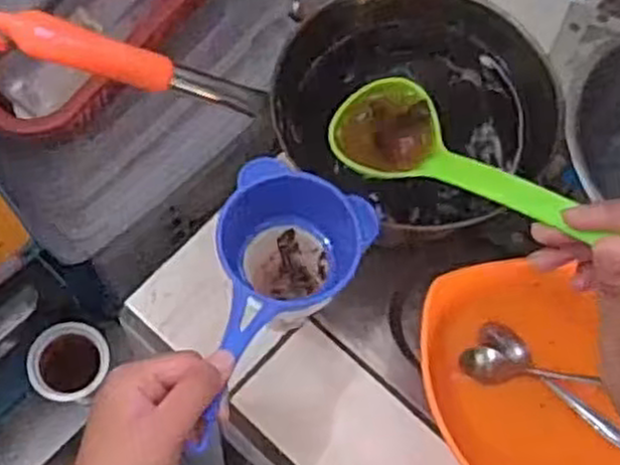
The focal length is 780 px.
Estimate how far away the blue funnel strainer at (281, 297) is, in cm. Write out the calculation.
Edges: (245, 165), (243, 357)
Physical size ≈ 11.9 cm
Apparent size = √((245 - 243)² + (357 - 165)²) = 192 px
Distance = focal length × physical size / apparent size = 780 × 11.9 / 192 = 48.3 cm
